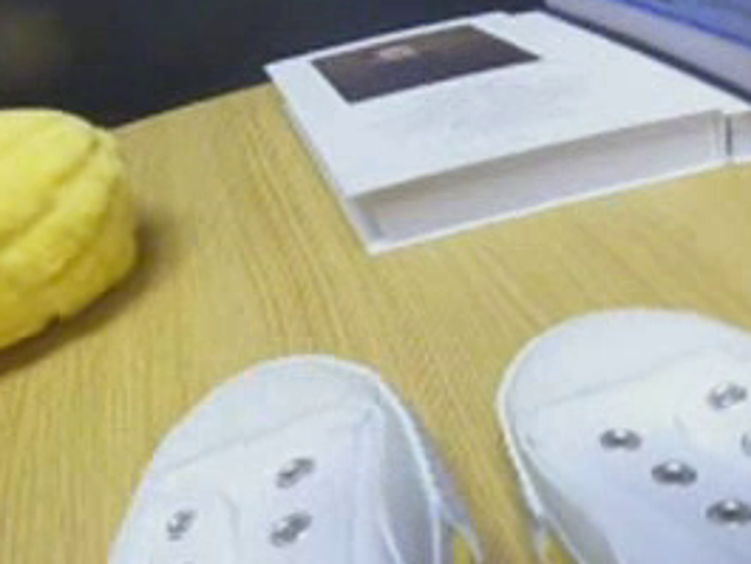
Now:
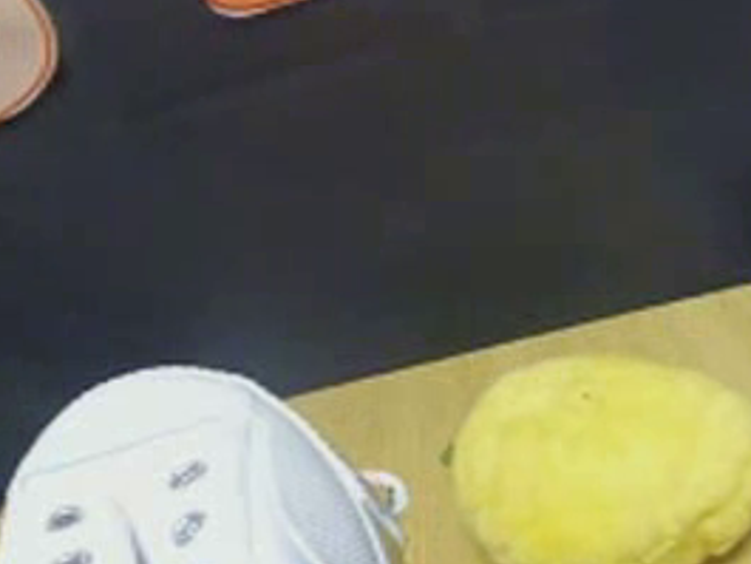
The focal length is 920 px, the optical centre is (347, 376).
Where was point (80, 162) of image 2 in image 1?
out of view
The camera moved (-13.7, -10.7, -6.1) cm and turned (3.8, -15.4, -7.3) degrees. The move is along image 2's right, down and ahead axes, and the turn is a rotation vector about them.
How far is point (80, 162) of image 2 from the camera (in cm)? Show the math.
In image 1: out of view, so can't triangulate
Depth ≈ 62.8 cm
